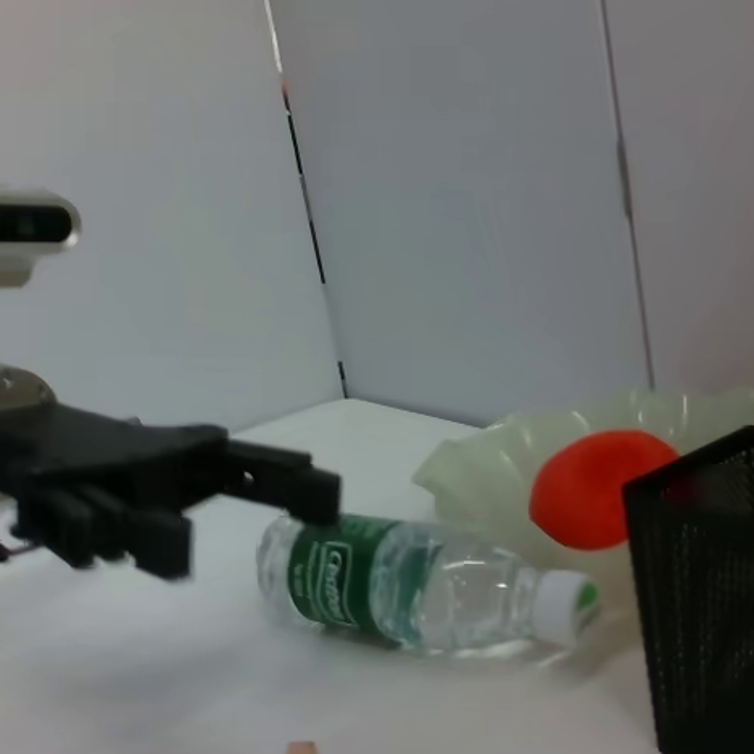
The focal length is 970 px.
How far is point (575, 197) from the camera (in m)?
0.647
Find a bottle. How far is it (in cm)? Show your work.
Location: (424, 587)
Opposite edges: (416, 648), (438, 526)
Size in pixels = sqrt((438 - 416)^2 + (648 - 526)^2) = 124 px
Real size: about 6.0 cm
Distance = focal length * real size / size in pixels = 970 * 6.0 / 124 = 46.9 cm
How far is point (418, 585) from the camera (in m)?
0.460
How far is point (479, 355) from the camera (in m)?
0.794
